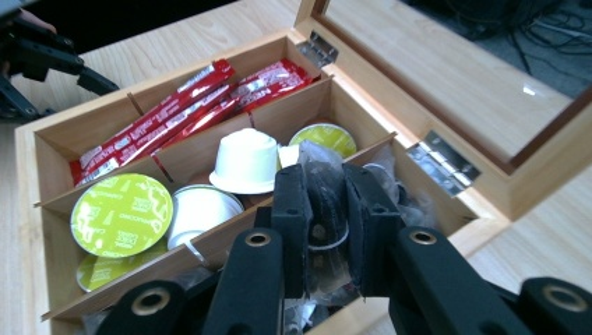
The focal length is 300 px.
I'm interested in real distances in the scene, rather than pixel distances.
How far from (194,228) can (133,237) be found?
0.109 ft

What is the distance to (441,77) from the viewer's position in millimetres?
332

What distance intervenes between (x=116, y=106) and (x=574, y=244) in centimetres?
35.5

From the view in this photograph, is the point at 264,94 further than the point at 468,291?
Yes

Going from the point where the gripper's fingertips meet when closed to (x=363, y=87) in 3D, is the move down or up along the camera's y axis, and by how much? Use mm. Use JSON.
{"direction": "up", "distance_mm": 64}

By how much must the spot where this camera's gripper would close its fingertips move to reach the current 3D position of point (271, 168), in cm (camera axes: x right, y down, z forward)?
(-2.4, -0.6, 8.5)

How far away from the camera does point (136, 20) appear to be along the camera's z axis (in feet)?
4.091

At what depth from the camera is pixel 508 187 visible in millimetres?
156

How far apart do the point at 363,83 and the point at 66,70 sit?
296 mm

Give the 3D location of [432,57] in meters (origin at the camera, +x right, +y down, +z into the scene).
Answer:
(0.159, -0.127, 0.351)

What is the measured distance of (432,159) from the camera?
0.182m

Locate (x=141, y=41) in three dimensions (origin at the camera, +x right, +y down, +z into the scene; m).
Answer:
(-0.206, -0.169, 0.404)

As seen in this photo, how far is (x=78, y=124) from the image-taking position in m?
0.223

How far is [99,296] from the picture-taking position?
14.8 cm

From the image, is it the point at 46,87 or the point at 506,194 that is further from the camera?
the point at 46,87

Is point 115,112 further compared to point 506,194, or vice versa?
point 115,112

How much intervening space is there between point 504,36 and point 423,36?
1413mm

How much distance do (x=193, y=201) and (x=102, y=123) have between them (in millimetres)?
110

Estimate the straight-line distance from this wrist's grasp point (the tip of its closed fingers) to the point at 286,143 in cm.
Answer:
13.8

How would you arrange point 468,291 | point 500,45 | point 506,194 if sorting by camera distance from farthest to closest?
point 500,45 > point 506,194 > point 468,291

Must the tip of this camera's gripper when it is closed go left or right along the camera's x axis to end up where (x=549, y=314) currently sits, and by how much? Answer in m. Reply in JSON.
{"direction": "right", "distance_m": 0.033}

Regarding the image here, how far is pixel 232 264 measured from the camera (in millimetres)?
61

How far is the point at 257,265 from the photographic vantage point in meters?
0.060

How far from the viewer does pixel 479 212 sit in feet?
0.521

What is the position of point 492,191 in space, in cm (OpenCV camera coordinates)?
(10.6, 1.3, 16.2)

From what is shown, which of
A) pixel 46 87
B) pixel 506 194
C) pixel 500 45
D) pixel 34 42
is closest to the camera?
pixel 506 194

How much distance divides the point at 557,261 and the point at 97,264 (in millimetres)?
308
